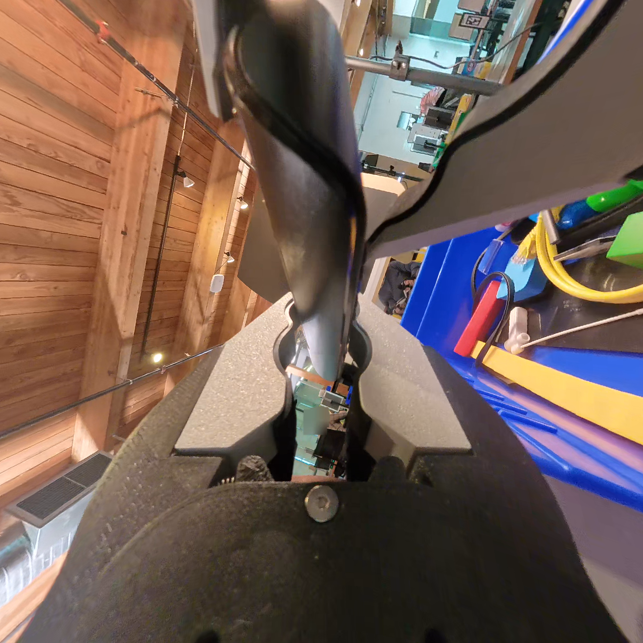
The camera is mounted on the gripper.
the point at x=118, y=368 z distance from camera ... 2.58 meters
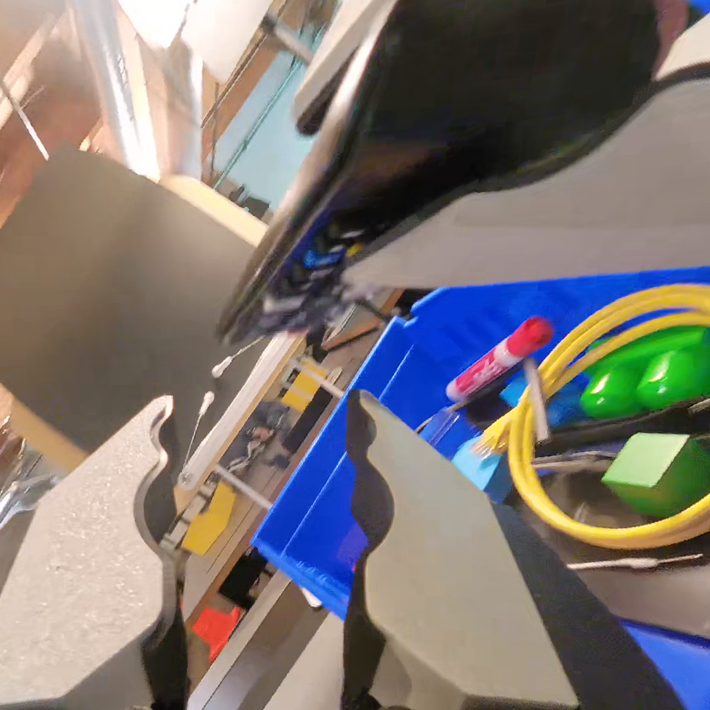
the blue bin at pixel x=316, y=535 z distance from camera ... 0.36 meters
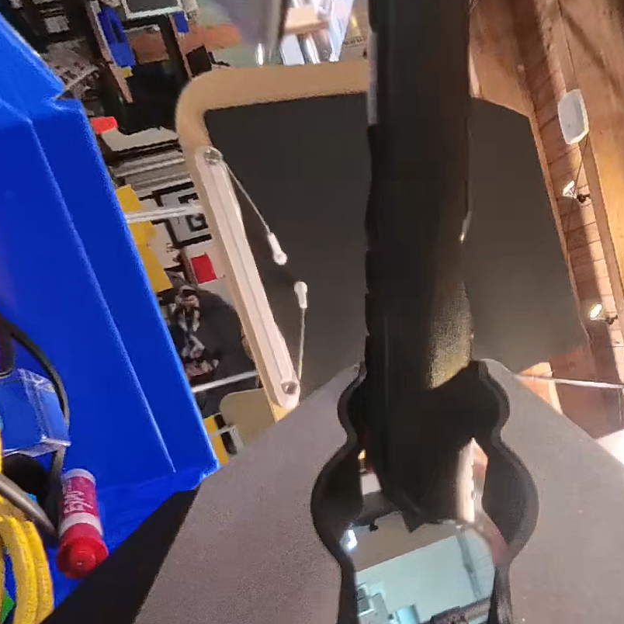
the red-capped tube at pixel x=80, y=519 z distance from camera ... 0.29 meters
